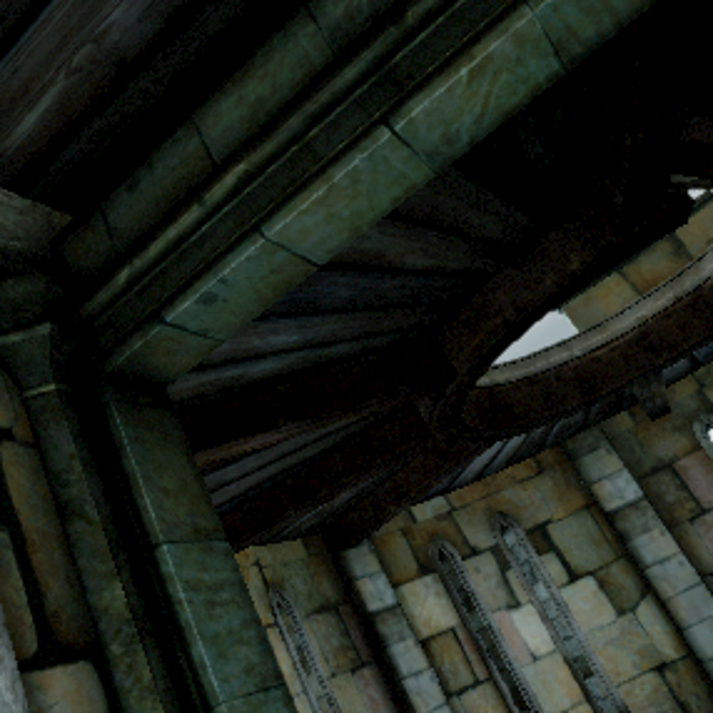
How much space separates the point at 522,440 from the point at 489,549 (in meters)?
1.51

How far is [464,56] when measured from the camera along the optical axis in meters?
2.36

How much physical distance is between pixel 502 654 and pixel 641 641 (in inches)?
64.1

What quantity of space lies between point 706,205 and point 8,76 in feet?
31.4

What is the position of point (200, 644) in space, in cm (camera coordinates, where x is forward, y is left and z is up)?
(246, 50, -91)

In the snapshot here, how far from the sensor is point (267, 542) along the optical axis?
8.38m

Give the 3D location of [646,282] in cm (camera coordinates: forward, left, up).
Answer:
(1076, -358, 92)

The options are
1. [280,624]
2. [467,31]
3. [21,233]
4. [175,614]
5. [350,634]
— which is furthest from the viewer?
[350,634]

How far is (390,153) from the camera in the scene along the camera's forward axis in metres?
2.53

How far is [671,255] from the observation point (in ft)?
34.9

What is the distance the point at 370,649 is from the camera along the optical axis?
8587 mm

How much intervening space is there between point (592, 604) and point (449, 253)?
21.9 feet

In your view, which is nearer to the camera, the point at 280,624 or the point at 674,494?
the point at 280,624

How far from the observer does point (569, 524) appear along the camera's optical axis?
10216 millimetres

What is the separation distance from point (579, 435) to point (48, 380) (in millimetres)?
8802

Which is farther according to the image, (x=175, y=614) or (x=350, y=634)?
(x=350, y=634)

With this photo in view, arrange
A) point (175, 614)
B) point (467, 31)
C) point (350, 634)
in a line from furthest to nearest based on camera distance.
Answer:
point (350, 634) > point (175, 614) > point (467, 31)

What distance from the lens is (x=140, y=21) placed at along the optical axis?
260 centimetres

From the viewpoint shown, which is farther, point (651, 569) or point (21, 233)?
point (651, 569)

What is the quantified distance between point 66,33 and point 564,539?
8.98m

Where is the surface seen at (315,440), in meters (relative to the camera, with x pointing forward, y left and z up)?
(6.25, 0.36, -0.66)

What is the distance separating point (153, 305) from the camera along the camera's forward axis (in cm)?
272

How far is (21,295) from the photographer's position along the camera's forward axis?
2.60 metres
